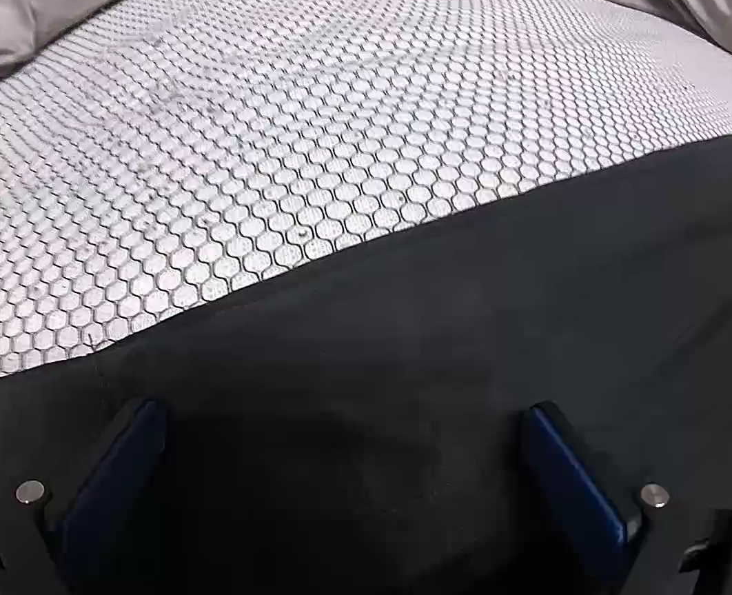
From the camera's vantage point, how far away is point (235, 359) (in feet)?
0.375

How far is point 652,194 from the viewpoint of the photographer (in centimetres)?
15.6

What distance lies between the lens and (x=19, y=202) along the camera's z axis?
0.136m

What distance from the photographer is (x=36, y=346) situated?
10.8 cm

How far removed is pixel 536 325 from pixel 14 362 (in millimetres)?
170

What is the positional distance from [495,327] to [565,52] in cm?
20.0

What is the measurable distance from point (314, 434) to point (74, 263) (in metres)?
0.101

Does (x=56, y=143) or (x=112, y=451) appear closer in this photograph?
(x=112, y=451)

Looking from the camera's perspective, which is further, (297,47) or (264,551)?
(297,47)

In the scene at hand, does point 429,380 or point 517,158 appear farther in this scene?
point 517,158

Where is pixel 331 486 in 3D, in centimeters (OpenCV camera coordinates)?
(-0.9, 5.0, 10.6)

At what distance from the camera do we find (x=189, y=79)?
0.174 meters

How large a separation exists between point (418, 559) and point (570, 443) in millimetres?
50

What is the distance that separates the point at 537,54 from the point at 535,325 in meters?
0.177

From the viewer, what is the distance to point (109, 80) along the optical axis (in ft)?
0.575

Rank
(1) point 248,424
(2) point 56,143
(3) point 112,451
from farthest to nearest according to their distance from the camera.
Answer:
(2) point 56,143
(1) point 248,424
(3) point 112,451

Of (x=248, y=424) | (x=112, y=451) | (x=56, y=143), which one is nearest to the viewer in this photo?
(x=112, y=451)

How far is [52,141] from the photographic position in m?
0.154

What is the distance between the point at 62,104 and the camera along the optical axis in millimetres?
167

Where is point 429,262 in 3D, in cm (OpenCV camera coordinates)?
(2.0, -1.1, 13.1)

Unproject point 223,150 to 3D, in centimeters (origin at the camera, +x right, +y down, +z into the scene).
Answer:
(-5.4, -5.6, 15.1)

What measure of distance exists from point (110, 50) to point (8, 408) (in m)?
0.209

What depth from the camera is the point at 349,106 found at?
0.546 ft
